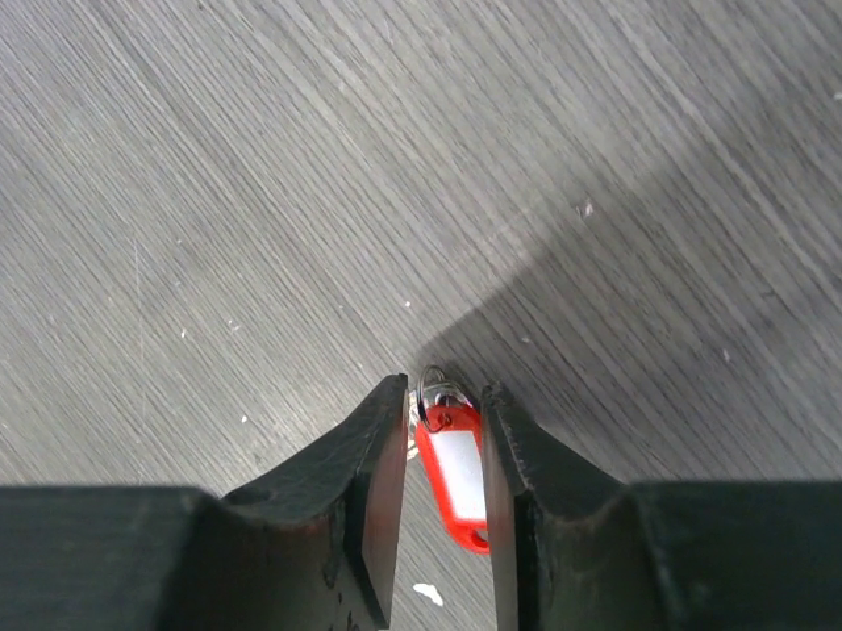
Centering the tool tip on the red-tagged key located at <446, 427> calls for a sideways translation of 0.1 cm to the right.
